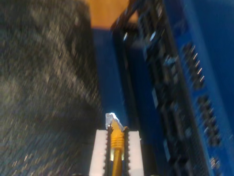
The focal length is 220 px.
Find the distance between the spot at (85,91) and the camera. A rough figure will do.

20 in

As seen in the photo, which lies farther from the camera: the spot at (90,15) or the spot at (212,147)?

the spot at (90,15)

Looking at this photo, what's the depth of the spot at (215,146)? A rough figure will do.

14 in

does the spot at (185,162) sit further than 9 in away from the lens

yes

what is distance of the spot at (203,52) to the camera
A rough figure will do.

15 in

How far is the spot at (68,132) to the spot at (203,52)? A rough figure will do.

12 in

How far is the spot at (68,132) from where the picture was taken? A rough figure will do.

18 in

